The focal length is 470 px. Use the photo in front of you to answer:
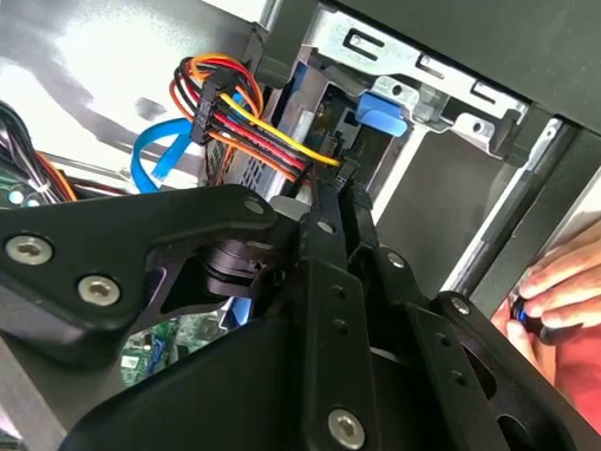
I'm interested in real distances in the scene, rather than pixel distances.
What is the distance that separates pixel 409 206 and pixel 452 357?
0.175 meters

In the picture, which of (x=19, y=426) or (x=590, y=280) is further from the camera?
(x=590, y=280)

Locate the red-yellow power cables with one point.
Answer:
[260,134]

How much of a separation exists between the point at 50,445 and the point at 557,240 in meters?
0.475

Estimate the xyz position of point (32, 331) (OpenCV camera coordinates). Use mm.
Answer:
(-39, 15, 67)

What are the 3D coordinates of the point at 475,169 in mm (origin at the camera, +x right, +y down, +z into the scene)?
(80, -26, 213)

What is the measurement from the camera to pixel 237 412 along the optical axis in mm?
68

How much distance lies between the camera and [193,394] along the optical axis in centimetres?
6.7

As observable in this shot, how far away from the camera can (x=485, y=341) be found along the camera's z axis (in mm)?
110

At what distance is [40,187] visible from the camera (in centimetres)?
22.1

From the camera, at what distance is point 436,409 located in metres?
0.078

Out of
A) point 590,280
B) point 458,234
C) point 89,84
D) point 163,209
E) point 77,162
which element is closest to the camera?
point 163,209

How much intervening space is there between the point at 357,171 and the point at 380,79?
0.118ft

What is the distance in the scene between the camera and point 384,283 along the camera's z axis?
11.9 cm

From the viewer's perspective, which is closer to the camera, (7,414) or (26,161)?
(7,414)

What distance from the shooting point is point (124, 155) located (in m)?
0.302

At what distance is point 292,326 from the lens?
89mm

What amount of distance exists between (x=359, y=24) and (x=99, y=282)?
98mm
